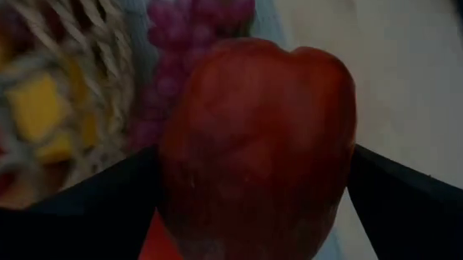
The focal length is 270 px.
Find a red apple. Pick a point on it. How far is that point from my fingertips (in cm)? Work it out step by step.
Where the fingertips would meet: pixel (257, 159), depth ≈ 11.0 cm
Red apple: pixel (255, 143), depth ≈ 7.8 cm
Forward = object depth - fingertip depth = 7.8 - 11.0 = -3.2 cm
Right of the fingertips ≈ -0.3 cm
Down from the fingertips ≈ -1.0 cm
Total distance = √(forward² + right² + down²) = √((-3.2)² + (-0.3)² + (-1.0)²) = 3.4 cm
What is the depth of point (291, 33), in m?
0.209
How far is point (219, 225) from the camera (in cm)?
8.4
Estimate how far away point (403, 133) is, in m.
0.214
